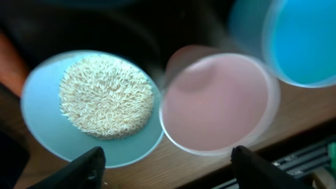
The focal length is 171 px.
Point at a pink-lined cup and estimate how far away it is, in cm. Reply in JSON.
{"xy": [217, 105], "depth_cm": 15.2}
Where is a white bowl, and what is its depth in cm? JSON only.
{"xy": [42, 126], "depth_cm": 16.4}
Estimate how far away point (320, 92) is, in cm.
22.1
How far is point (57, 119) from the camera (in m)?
0.176
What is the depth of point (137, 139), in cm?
18.7
